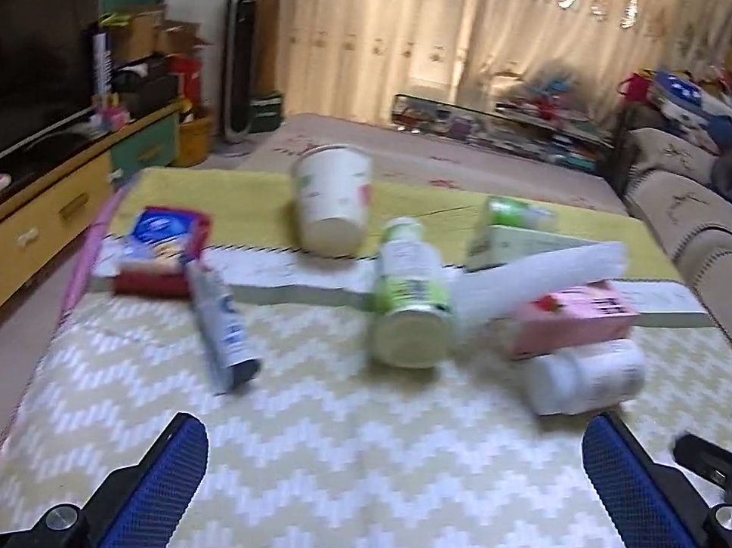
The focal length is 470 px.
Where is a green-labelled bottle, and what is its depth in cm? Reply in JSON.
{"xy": [409, 289], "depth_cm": 30.2}
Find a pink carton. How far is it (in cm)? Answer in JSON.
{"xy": [576, 317], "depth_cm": 33.3}
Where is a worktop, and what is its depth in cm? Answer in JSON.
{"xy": [362, 497], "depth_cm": 23.5}
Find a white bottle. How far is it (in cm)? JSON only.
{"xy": [587, 376], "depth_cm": 27.9}
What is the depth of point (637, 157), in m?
2.02
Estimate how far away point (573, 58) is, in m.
2.46
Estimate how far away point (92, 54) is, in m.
1.46
